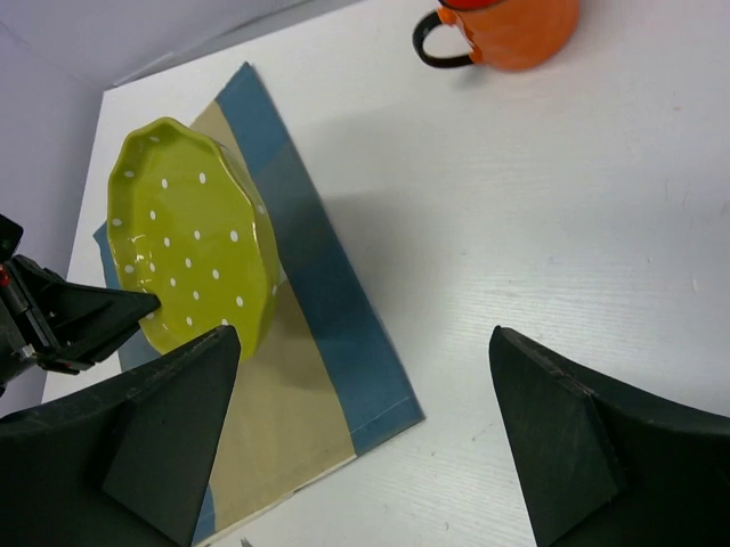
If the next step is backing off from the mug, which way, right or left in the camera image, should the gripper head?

left

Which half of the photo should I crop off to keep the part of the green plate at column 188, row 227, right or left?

right

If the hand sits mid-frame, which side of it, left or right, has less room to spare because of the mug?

right

